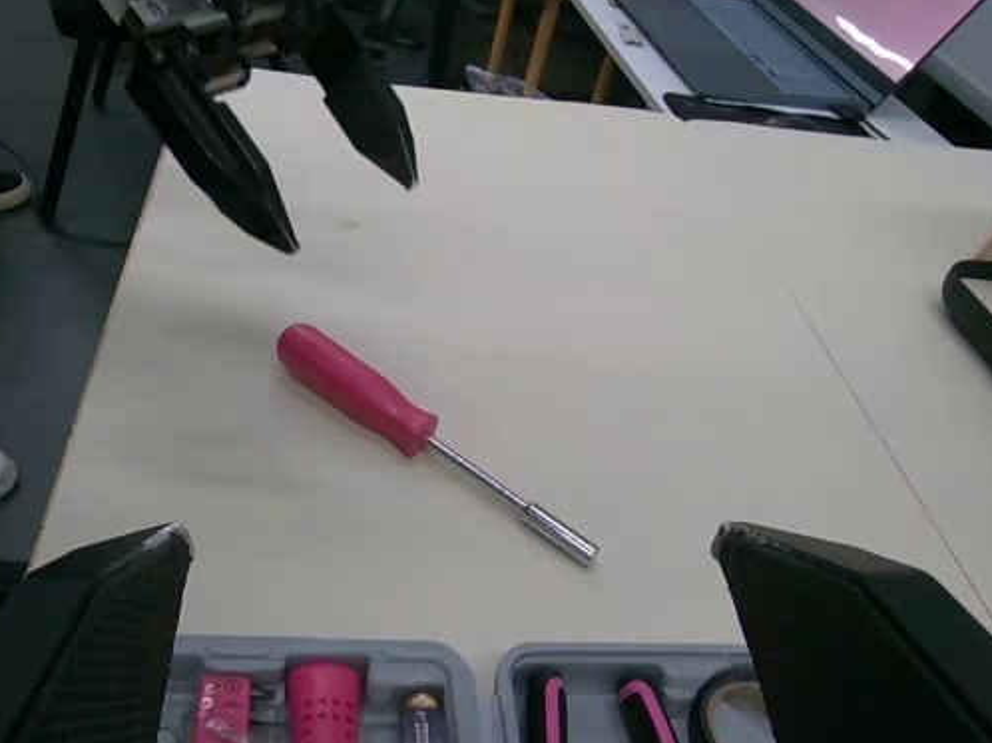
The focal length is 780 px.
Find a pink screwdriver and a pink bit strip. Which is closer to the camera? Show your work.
Pink screwdriver: at (309, 353), depth ≈ 35.7 cm
Pink bit strip: at (632, 690), depth ≈ 26.2 cm
Depths: 26.2 < 35.7
Closer to the camera: pink bit strip
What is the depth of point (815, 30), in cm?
103.8
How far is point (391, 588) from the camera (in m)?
0.301
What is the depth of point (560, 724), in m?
0.249
